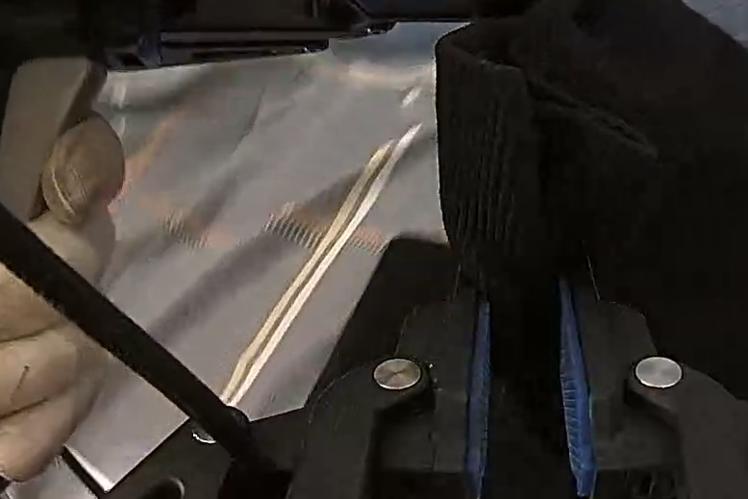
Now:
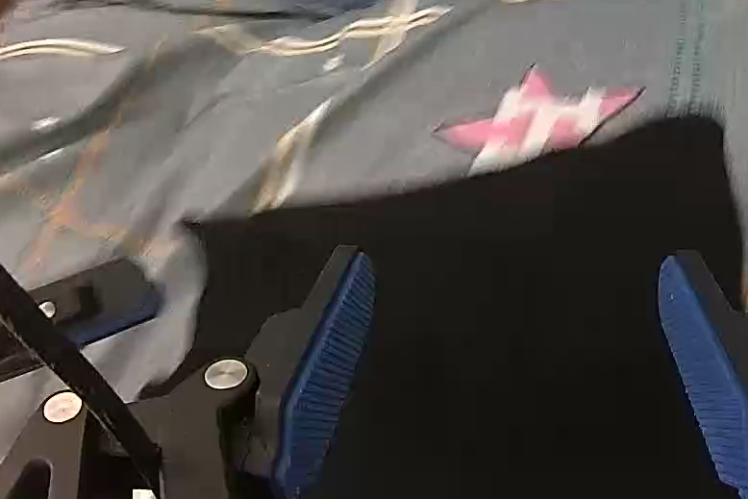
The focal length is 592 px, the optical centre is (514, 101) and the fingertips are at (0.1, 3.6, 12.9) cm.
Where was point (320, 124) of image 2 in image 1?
[409, 149]
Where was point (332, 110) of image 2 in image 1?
[416, 139]
